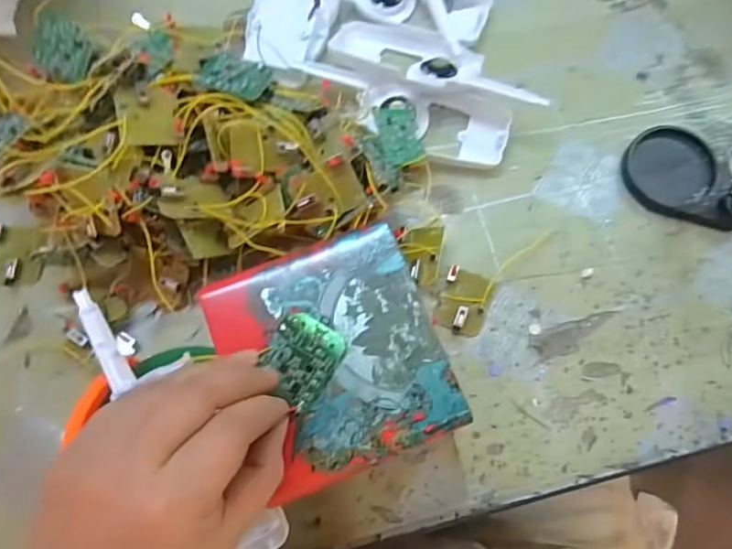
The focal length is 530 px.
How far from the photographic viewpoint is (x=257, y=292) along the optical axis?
0.28 metres

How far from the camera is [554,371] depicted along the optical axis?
341 mm

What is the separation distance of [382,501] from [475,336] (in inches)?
4.86

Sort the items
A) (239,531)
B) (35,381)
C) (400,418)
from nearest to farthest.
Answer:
(239,531) < (400,418) < (35,381)

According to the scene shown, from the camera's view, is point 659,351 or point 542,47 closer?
point 659,351

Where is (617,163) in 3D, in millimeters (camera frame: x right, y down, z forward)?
(189, -82, 386)

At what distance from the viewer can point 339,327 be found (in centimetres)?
26.9

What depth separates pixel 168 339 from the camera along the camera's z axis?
0.38m

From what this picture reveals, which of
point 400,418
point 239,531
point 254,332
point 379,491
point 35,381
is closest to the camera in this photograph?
point 239,531

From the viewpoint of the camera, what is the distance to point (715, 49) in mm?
407

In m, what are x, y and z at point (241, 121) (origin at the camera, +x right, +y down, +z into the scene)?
(-0.075, -0.093, 0.341)

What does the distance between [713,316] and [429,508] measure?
0.23 metres

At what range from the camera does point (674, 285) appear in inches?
13.89

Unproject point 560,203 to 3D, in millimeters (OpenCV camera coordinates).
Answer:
(144, -51, 380)

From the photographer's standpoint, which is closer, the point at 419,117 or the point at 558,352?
the point at 558,352

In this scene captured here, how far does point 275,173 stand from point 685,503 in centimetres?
98.3

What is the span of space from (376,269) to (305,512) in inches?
6.48

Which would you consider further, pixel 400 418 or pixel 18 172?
pixel 18 172

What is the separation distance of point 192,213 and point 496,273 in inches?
7.95

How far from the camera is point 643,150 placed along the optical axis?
1.249 feet

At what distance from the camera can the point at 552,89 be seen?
41.3cm

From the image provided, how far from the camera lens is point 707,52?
40.8 centimetres

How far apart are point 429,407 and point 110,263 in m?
0.23
